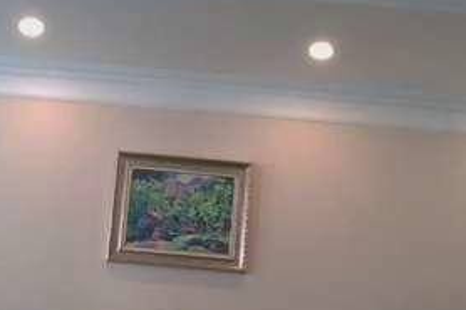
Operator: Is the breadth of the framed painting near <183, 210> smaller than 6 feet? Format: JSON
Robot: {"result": true}
